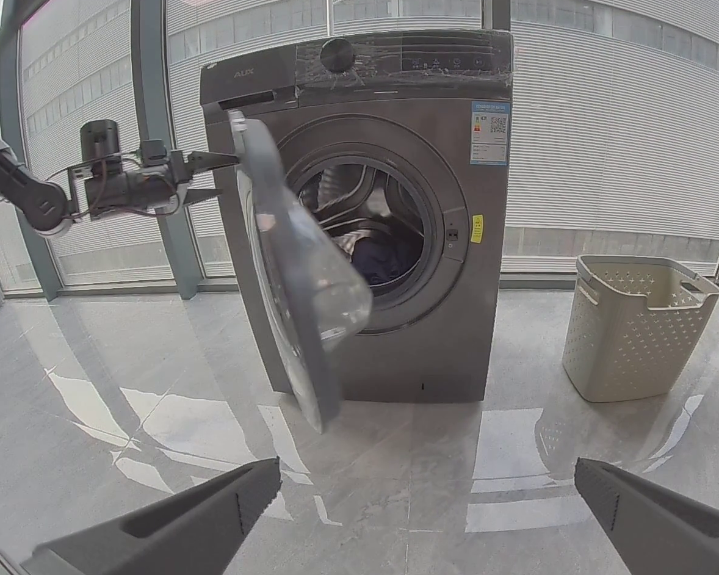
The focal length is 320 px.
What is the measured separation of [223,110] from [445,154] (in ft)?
1.414

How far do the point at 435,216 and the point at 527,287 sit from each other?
98.2 cm

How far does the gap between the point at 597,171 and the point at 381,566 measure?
1.527 m

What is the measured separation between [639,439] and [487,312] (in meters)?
0.530

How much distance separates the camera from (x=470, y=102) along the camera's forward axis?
1.529ft

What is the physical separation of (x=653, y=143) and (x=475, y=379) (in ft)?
4.311

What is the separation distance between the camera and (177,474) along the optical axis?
0.668 metres

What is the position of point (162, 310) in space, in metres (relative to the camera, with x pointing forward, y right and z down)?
(1.509, -1.005, 0.105)

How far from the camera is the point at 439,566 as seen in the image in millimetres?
428

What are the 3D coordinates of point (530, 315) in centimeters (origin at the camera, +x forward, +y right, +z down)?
(111.5, 66.1, 10.8)

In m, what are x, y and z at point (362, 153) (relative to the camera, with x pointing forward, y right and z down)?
(0.555, 0.001, -0.242)

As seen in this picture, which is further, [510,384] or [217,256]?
[217,256]

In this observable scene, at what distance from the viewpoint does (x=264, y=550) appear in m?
0.495

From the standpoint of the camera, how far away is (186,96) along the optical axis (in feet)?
4.221

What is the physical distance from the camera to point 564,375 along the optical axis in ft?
2.622

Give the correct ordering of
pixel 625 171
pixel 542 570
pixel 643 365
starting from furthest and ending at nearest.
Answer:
1. pixel 625 171
2. pixel 643 365
3. pixel 542 570

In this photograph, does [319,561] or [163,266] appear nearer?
[319,561]

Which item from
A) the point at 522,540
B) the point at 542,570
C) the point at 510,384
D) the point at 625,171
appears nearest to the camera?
the point at 542,570

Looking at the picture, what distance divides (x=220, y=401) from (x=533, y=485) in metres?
0.864

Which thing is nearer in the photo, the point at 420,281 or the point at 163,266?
the point at 420,281

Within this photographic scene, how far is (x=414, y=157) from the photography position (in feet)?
1.761

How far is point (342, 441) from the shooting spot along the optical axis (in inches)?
28.55

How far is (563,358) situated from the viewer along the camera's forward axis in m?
0.842
